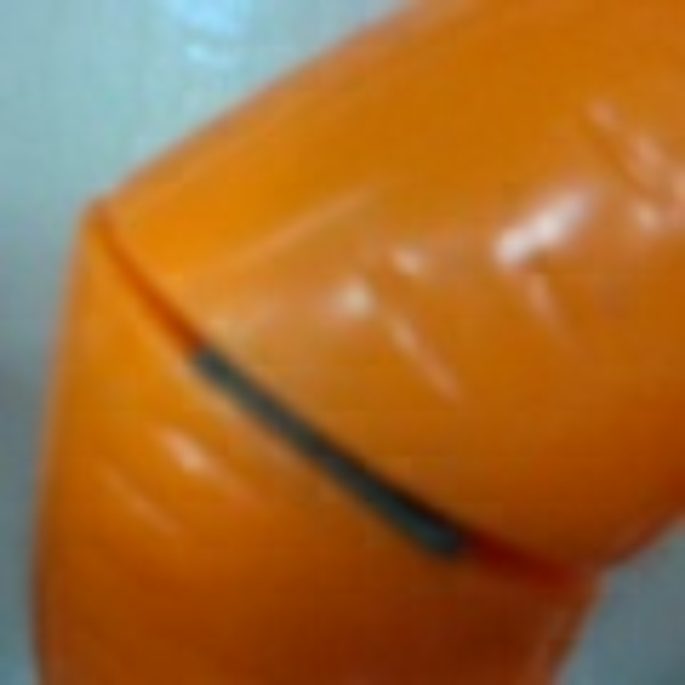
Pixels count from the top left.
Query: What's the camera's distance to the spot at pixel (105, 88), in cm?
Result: Depth: 7.1 cm.
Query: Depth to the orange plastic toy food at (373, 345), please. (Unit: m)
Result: The camera is 0.034 m from the orange plastic toy food at (373, 345).
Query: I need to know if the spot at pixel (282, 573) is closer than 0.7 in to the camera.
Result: Nope
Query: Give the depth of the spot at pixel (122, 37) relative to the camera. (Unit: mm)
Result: I'd say 71 mm.
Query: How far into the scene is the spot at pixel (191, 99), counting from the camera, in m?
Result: Somewhere near 0.071 m.
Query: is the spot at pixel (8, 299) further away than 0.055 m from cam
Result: Yep
